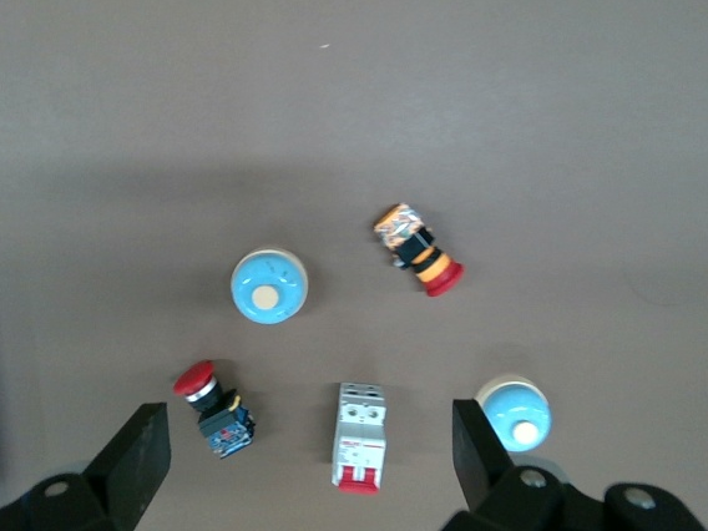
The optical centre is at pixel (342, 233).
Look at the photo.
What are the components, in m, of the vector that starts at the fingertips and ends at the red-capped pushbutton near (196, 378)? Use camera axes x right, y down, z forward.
(-0.112, 0.062, 0.241)

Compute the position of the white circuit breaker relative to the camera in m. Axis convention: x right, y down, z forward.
(0.014, 0.165, 0.378)

